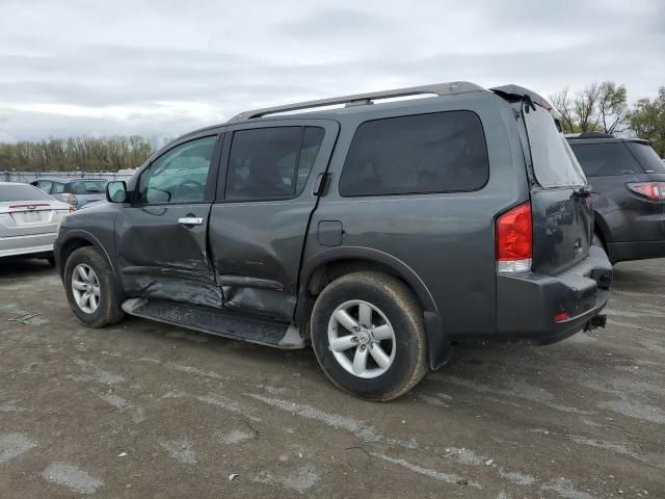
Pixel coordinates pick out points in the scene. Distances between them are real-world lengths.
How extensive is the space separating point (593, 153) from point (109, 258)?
5.51 meters

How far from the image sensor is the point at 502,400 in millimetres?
3328

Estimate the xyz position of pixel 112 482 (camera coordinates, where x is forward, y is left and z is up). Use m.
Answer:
(2.52, 1.08, -1.14)

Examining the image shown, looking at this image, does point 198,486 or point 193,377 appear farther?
point 193,377

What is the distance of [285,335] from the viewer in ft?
11.9

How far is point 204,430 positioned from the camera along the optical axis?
2.99m

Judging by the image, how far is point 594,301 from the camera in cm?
314

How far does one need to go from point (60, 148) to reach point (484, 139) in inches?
2949

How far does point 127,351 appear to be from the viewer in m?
4.34

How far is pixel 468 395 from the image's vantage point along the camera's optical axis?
3.42m

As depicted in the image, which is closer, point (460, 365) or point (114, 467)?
point (114, 467)

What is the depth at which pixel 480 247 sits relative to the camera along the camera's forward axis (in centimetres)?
279

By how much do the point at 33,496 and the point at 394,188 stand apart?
2.46 m

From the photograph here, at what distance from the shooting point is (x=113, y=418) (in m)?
3.17

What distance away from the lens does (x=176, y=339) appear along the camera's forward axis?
466cm

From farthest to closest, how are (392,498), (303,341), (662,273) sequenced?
(662,273)
(303,341)
(392,498)

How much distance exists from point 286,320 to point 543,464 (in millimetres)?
1857

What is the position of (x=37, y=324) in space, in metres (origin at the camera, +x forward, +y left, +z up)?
(5.16, 2.96, -0.76)

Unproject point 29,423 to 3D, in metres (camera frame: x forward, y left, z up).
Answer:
(3.13, 1.84, -1.06)

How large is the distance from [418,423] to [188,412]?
4.66 ft

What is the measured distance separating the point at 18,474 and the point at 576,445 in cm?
291

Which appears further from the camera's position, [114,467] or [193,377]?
[193,377]

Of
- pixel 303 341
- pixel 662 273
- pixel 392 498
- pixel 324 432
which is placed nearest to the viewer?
pixel 392 498
